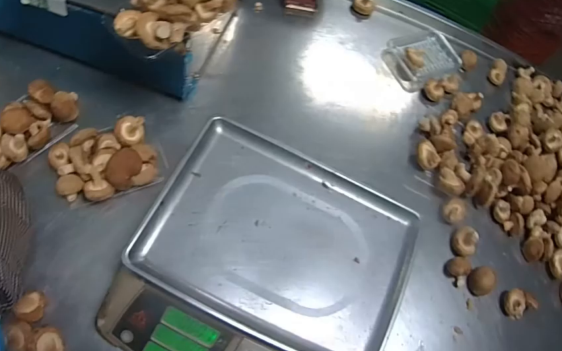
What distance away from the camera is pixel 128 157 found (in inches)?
21.66

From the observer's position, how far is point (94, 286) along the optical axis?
1.693 feet

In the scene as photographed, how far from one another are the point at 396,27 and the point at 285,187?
553 millimetres

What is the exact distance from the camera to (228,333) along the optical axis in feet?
1.532

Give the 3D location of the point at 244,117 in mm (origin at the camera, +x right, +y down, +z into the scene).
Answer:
(-65, -102, 713)

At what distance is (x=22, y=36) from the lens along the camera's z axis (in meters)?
0.646

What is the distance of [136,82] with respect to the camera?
0.665 meters

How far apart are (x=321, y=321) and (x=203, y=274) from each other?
0.155m

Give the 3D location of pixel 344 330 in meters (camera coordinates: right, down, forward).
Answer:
(0.086, 0.191, 0.473)

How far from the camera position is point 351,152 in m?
0.723

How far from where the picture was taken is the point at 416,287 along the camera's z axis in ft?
2.066

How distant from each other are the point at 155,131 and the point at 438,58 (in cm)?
63.2

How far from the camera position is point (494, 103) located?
85.6cm

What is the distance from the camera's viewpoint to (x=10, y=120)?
0.510m

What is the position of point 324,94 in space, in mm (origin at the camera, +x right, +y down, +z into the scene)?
(86, -153, 764)
